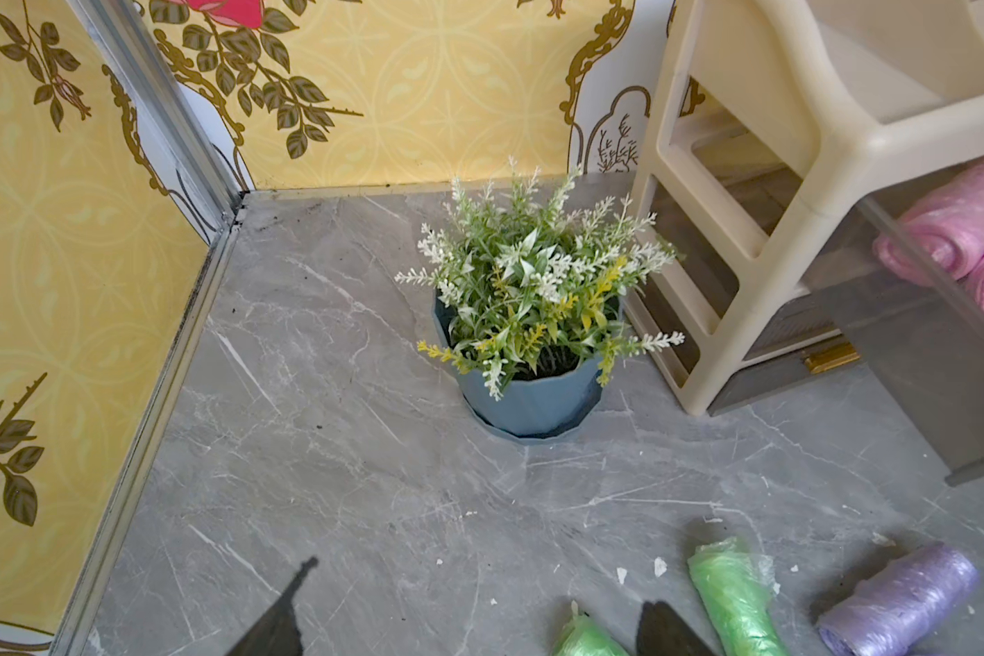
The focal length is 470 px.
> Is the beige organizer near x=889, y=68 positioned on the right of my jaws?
yes
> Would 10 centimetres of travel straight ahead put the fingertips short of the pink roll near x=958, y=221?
yes
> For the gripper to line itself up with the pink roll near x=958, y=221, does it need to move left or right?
right
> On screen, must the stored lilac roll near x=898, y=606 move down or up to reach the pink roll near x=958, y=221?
up
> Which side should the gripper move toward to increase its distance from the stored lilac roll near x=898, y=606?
left
